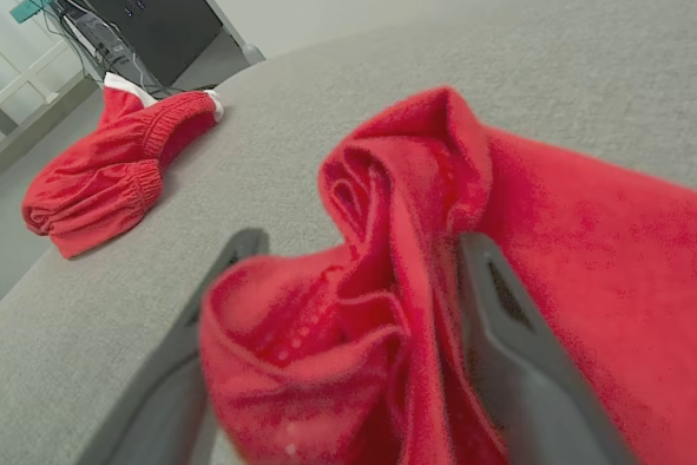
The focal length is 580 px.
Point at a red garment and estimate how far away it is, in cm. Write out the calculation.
Location: (94, 189)
Edges: (54, 243), (164, 100)
Size in the image = √((164 - 54)² + (243 - 100)²) = 180 px
True size ≈ 13.3 cm
Distance = focal length × true size / size in the image = 580 × 13.3 / 180 = 42.9 cm
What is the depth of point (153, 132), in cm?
42.7
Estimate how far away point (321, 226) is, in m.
0.273
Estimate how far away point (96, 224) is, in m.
0.403
